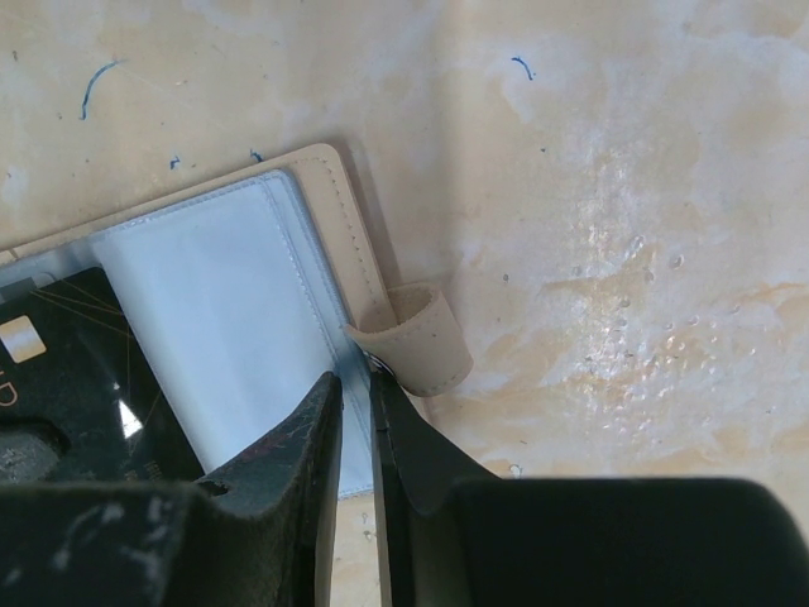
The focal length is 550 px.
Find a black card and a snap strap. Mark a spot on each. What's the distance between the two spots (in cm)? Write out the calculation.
Black card: pixel (39, 367), depth ≈ 14.9 cm
Snap strap: pixel (421, 344), depth ≈ 13.7 cm
Gap in the image plane ≈ 10.4 cm
Depth gap = 14.9 - 13.7 = 1.2 cm
Distance = sqrt(gap in the image plane^2 + depth gap^2) = sqrt(10.4^2 + 1.2^2) = 10.5 cm
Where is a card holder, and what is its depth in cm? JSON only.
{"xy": [341, 221], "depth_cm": 14.0}
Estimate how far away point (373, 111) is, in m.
0.132
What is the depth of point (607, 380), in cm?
14.5
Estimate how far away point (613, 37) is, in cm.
11.9
